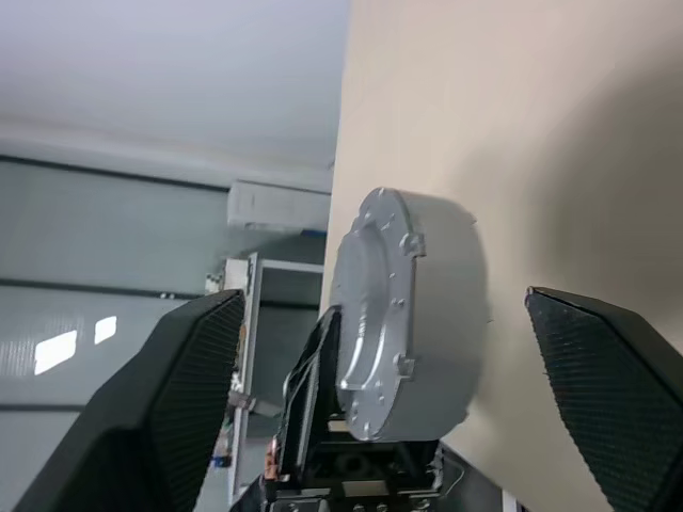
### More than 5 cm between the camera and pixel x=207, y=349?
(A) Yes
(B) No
A

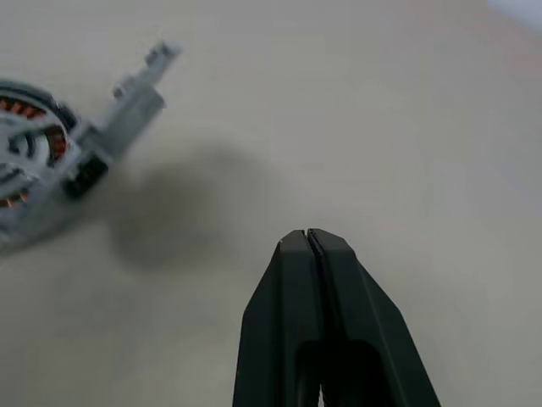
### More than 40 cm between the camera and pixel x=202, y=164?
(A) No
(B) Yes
A

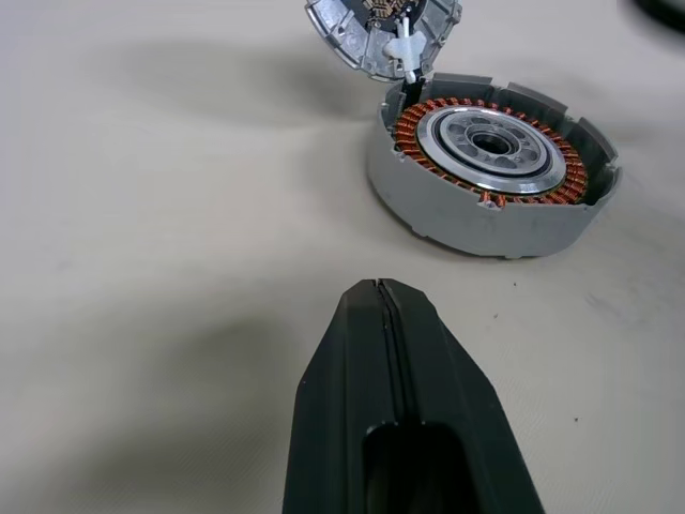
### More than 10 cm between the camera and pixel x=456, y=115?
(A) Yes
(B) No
A

